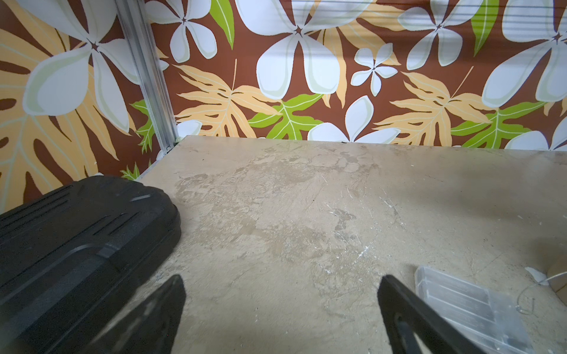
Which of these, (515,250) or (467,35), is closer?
(515,250)

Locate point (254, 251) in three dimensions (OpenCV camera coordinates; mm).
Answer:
(-34, 88, 246)

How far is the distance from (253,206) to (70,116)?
299 millimetres

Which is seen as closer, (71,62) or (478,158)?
(71,62)

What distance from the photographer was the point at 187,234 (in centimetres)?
26.3

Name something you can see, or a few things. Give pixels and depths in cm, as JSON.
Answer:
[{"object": "black case", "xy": [77, 245], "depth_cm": 16.6}]

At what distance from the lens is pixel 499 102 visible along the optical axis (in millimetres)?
453

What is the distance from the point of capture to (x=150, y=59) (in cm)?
42.0

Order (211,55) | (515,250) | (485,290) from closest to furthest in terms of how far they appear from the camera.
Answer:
1. (485,290)
2. (515,250)
3. (211,55)

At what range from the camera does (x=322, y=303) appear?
0.20m

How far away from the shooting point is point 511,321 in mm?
187

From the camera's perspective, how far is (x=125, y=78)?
39.2 centimetres

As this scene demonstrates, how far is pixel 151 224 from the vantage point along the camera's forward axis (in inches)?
7.86

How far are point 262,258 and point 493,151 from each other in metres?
0.60

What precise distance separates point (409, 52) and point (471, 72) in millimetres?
144

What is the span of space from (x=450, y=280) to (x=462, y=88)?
0.42 m

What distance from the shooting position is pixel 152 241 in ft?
0.67

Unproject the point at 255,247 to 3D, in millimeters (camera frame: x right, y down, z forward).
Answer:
(-34, 86, 250)
